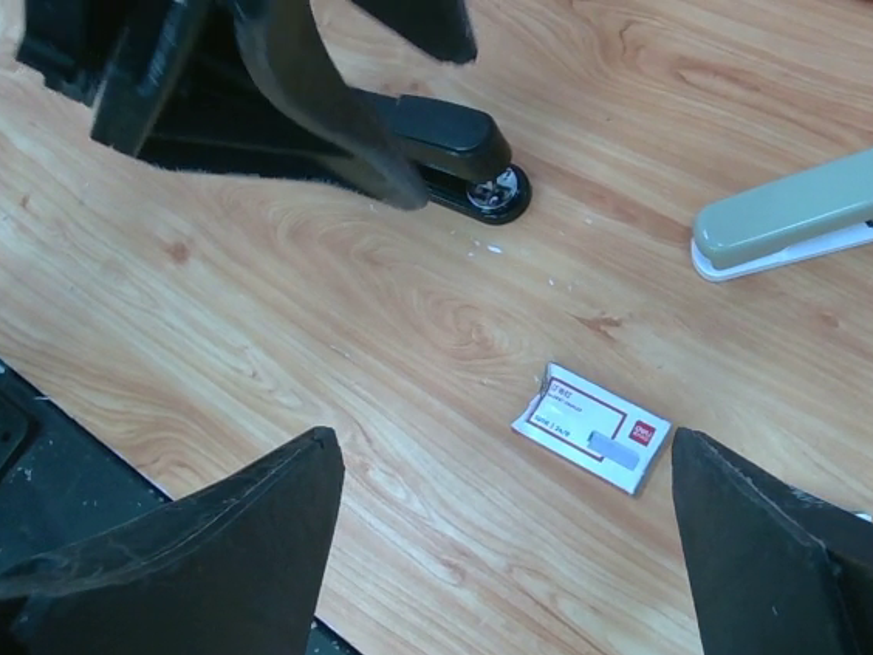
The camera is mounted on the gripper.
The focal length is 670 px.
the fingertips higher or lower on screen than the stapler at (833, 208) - lower
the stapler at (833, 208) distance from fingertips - 9.0 in
